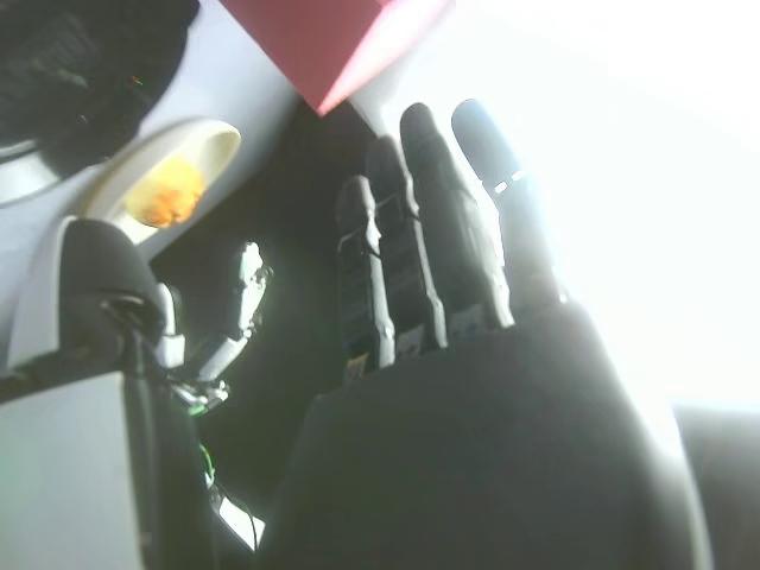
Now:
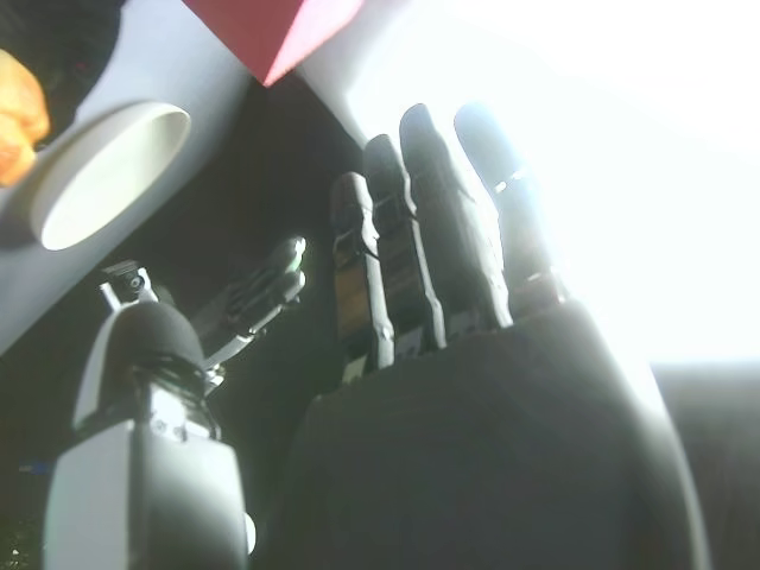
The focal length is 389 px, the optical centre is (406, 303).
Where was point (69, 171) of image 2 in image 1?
[126, 182]
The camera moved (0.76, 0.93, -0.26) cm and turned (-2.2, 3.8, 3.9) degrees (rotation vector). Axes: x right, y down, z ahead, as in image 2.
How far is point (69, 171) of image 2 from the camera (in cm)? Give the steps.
In image 1: (126, 182)
Lens distortion: small
Without the rotation = (126, 182) rotated by (2.2, -3.8, -3.9) degrees = (72, 180)
Disparity in y = 180 - 171 = 9 px, too small to triangulate
Estimated depth ≈ 31.9 cm
